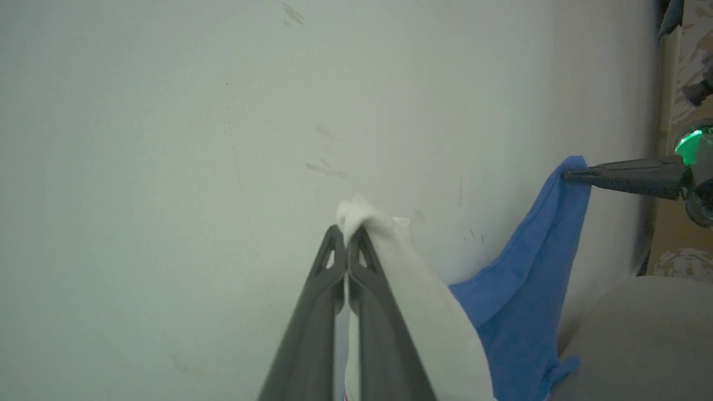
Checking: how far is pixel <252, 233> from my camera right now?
About 6.6 inches
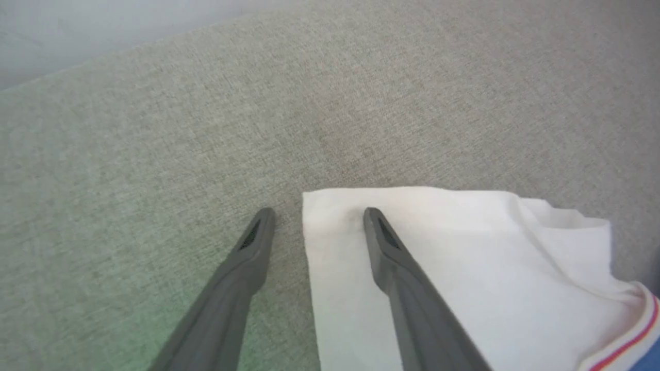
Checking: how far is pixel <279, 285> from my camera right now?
About 3.8 inches
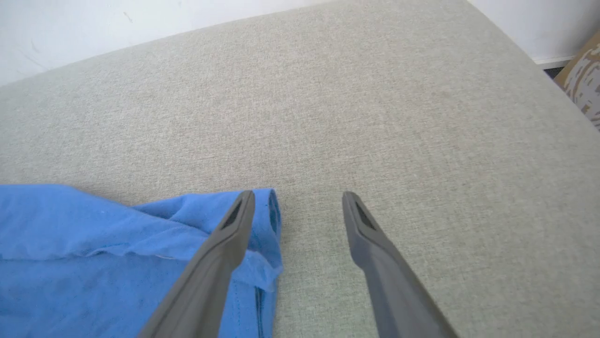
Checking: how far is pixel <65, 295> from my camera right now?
About 6.2 inches
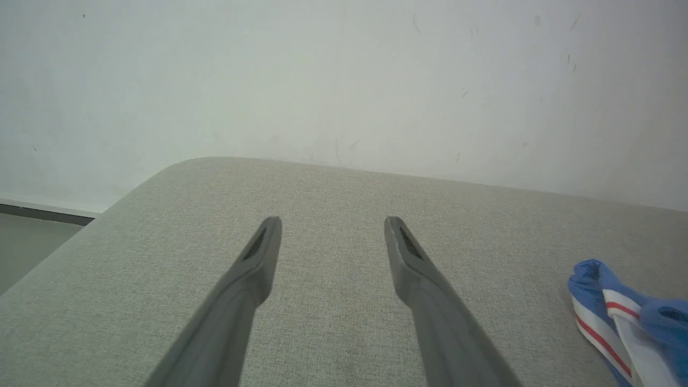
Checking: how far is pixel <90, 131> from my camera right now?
About 25.4 inches
